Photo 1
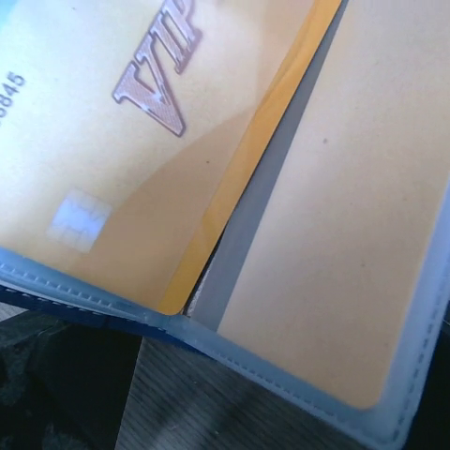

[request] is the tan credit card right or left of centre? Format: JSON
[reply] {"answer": "left"}
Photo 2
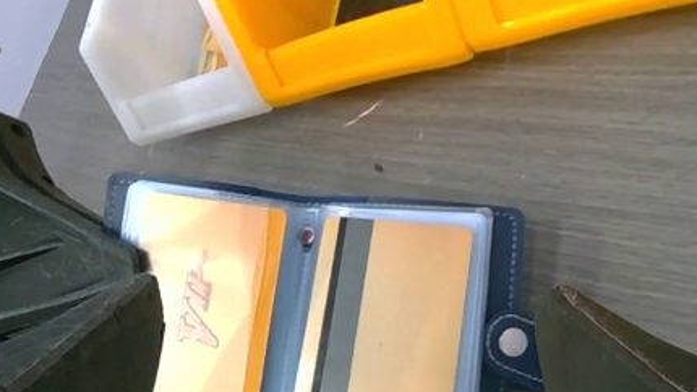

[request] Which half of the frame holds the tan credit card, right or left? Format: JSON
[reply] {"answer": "left"}
